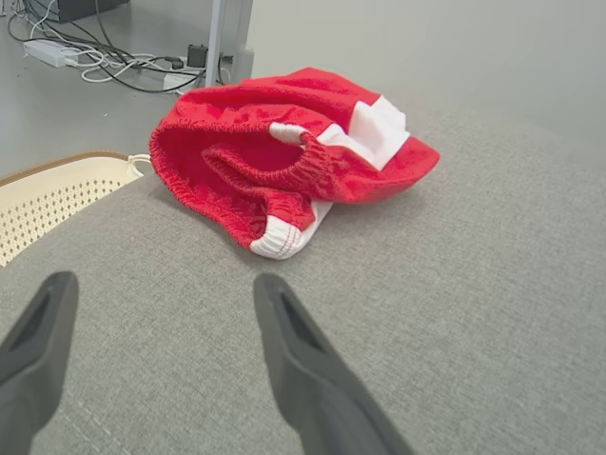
Check: the point at [337, 454] nearer than 10 cm to camera?
Answer: yes
Check: the point at [80, 428] nearer than 30 cm to camera?
Answer: yes
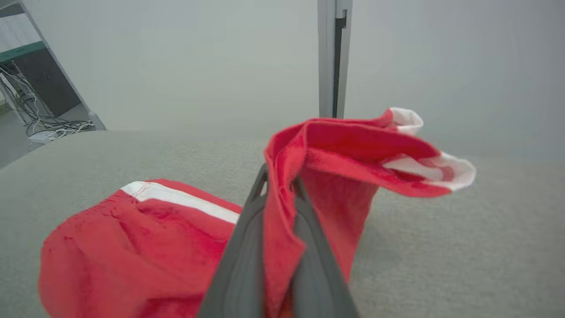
Check: the point at [156, 89] nearer than 30 cm to camera?
Answer: no
Check: the point at [443, 134] nearer than 90 cm to camera?
Answer: yes
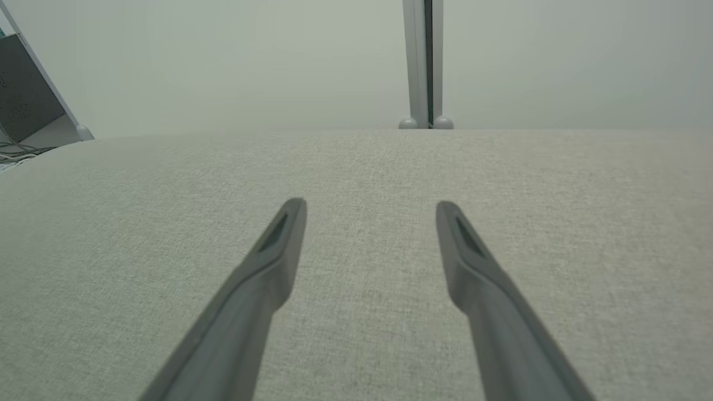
Check: the point at [633, 373] nearer than 30 cm to camera?
Answer: yes
Check: the point at [614, 240] nearer than 10 cm to camera?
Answer: no
